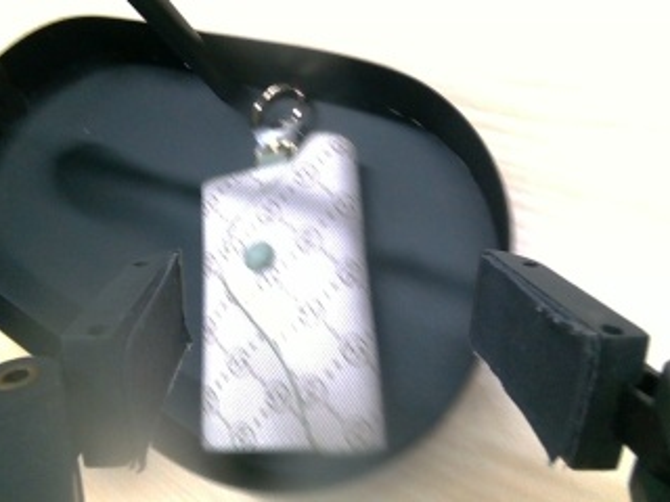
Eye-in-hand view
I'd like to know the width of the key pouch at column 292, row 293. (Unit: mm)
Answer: about 58 millimeters
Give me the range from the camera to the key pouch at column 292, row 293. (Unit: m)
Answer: about 0.150 meters
